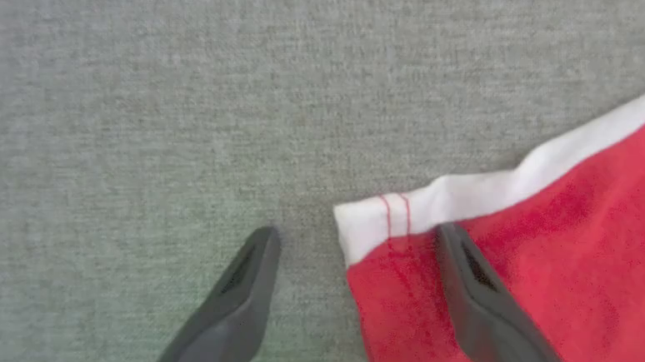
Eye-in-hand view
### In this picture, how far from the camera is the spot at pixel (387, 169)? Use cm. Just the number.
9.9

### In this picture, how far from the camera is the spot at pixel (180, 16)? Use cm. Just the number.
10.6

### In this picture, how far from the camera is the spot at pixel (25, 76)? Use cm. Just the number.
10.7

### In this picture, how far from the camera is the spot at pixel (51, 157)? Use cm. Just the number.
10.5

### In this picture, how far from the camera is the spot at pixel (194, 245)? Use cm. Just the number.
10.1

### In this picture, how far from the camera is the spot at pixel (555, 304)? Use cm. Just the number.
9.4

